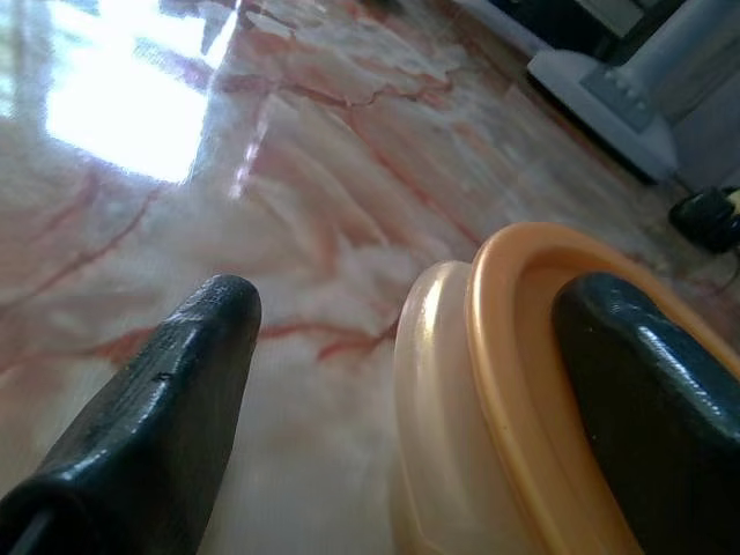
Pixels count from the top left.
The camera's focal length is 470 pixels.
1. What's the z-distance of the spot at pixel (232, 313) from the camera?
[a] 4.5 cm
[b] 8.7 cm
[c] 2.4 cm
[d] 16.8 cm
b
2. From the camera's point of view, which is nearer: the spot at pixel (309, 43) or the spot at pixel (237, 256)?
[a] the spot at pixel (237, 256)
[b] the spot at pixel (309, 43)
a
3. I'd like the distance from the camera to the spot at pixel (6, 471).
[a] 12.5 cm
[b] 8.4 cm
b
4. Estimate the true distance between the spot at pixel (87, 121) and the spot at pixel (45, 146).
1.9 cm
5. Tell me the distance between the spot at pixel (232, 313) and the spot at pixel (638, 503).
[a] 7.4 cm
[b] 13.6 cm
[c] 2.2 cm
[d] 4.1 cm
a
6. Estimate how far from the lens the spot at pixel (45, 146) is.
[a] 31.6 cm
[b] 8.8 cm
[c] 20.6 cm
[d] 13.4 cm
d
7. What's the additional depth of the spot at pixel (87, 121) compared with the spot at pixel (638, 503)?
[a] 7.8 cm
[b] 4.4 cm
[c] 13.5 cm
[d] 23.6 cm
a
